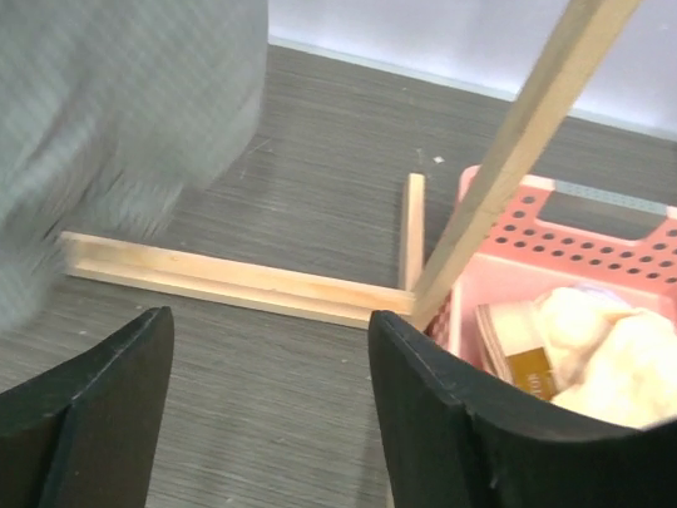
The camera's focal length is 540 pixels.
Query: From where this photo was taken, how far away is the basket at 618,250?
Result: That's 427 mm.
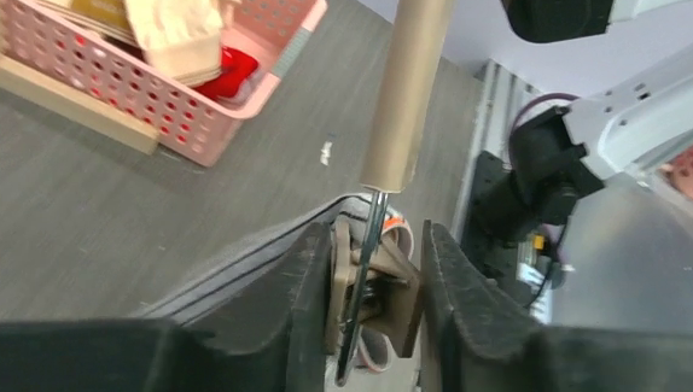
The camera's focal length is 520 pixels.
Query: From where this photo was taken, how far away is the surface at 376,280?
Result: That's 134 mm.
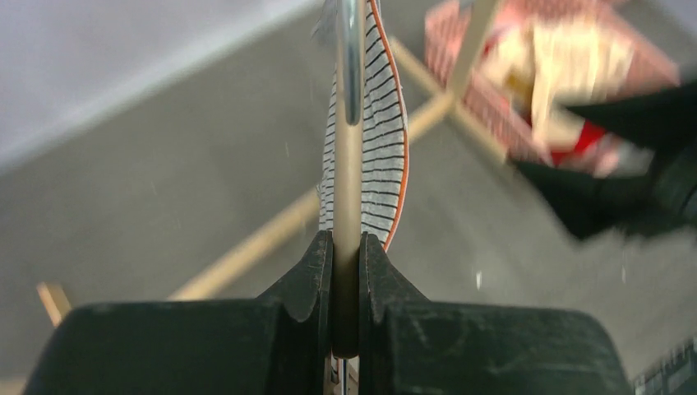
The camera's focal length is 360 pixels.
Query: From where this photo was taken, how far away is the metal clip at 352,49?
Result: That's 126 mm.
